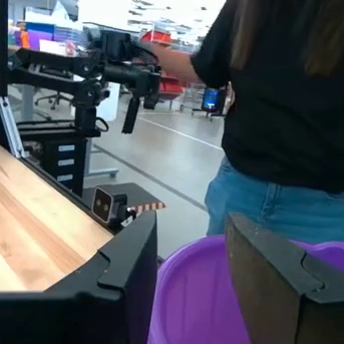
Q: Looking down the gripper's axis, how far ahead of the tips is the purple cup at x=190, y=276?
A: Roughly 75 millimeters.
